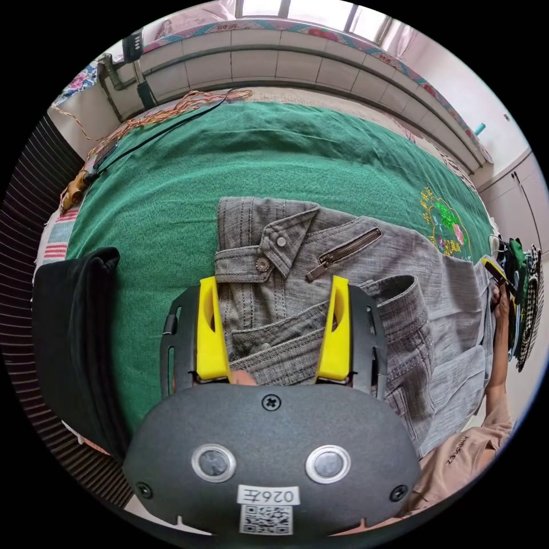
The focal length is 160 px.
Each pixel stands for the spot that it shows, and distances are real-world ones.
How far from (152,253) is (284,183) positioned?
271 mm

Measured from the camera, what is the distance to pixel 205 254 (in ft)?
0.779

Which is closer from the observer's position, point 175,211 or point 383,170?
point 175,211

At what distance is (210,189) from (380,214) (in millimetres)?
345

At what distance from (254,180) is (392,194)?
33.4cm

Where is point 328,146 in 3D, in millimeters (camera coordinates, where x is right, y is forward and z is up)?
(131, 310, 334)

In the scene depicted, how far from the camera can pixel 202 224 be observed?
0.804 ft

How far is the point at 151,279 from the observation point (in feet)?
0.727

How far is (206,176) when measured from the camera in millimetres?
264

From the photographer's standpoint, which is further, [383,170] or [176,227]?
[383,170]

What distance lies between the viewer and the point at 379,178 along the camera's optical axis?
315 mm

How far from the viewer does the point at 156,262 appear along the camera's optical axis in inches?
8.95

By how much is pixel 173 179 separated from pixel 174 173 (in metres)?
0.023

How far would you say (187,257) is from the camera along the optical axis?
0.769 feet

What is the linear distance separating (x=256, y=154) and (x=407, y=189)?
417 millimetres

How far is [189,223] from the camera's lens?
244mm

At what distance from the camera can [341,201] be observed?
0.908 feet

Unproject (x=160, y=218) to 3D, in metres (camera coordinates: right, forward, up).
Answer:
(-0.214, 0.240, 0.112)

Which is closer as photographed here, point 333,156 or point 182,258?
point 182,258

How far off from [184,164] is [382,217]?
1.481 ft

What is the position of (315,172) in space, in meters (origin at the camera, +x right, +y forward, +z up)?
(0.083, 0.290, 0.223)
